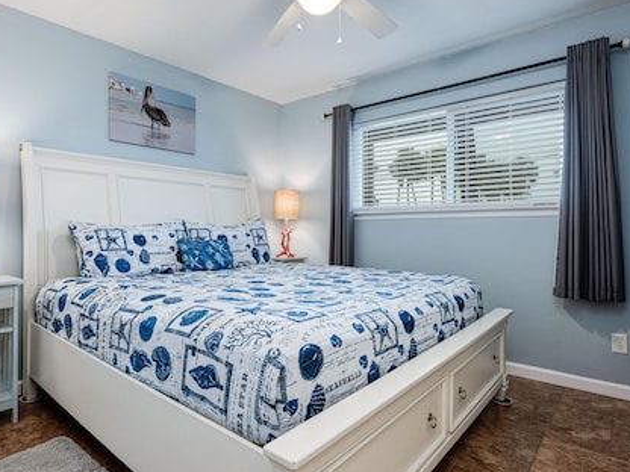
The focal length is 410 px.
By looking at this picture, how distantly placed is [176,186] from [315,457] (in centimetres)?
275

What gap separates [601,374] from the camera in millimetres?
2834

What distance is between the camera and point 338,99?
4100 millimetres

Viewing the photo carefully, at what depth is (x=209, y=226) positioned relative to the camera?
3.06m

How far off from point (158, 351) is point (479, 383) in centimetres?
168

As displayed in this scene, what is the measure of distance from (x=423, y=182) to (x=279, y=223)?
1572 millimetres

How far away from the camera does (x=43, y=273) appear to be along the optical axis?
2432mm

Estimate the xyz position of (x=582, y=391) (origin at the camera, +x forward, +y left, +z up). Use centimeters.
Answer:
(287, -174, -103)

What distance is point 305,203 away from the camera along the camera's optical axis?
4.32 m

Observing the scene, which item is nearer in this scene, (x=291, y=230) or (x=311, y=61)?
(x=311, y=61)

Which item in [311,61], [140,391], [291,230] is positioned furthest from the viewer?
[291,230]

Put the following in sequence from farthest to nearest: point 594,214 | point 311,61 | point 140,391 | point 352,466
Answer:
point 311,61 → point 594,214 → point 140,391 → point 352,466

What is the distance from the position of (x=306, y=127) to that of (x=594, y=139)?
247 centimetres

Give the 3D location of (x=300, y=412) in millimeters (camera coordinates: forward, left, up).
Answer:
(1125, 45, -492)

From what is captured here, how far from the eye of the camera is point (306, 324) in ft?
4.36

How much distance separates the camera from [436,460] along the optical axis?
5.58ft

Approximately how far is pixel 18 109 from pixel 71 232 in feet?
2.91

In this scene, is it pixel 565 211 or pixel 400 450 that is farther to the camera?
pixel 565 211

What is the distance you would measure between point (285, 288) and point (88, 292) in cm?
100

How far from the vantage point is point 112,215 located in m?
2.85

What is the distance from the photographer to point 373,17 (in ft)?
7.46

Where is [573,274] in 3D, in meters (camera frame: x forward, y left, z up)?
(2.81, -1.64, -0.25)

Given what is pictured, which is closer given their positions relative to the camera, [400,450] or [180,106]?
[400,450]
